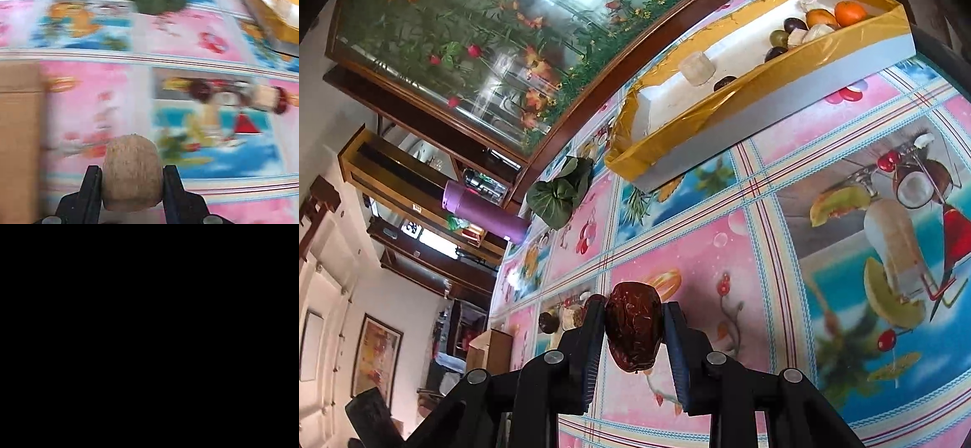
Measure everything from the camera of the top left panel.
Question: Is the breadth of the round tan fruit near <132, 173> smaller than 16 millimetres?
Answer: no

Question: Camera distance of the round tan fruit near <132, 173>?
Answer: 0.106 metres

